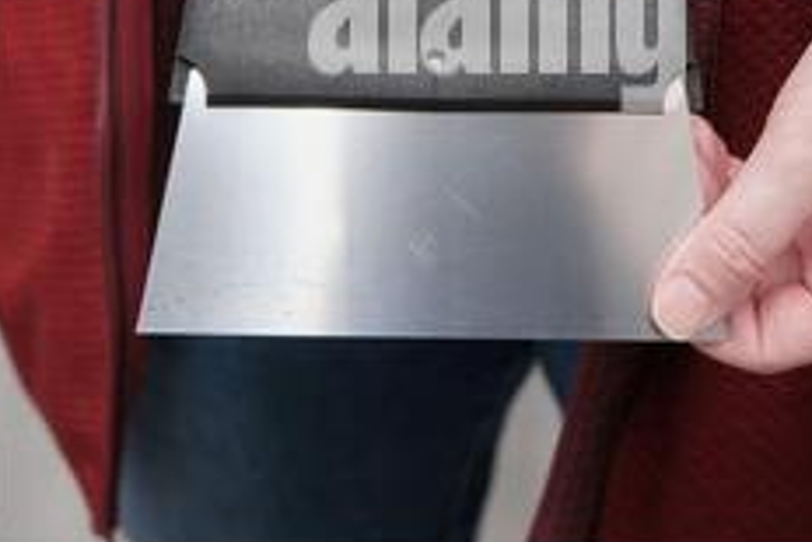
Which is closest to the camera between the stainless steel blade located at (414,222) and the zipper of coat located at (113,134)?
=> The nearer to the camera, of the stainless steel blade located at (414,222) and the zipper of coat located at (113,134), is the stainless steel blade.
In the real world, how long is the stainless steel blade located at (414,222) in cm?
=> The true length of the stainless steel blade located at (414,222), not its pixel size, is 15.7 cm.
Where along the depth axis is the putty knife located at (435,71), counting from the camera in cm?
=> Relative to the camera, the putty knife located at (435,71) sits at a depth of 70.7 cm.
